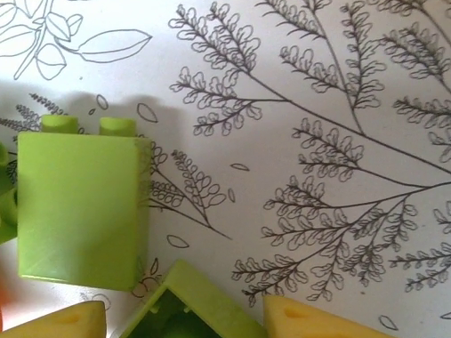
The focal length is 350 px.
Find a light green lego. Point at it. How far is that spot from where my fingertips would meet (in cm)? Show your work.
Where the fingertips would meet: at (179, 316), depth ~ 9.3 cm
Light green lego: at (84, 184), depth ~ 8.3 cm
Forward = object depth - fingertip depth = 8.3 - 9.3 = -1.0 cm
Right of the fingertips ~ -2.3 cm
Down from the fingertips ~ -3.5 cm
Distance = sqrt(forward**2 + right**2 + down**2) = sqrt((-1.0)**2 + (-2.3)**2 + (-3.5)**2) = 4.3 cm
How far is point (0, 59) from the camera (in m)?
0.10
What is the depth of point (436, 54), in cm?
8.4
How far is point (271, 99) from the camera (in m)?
0.09
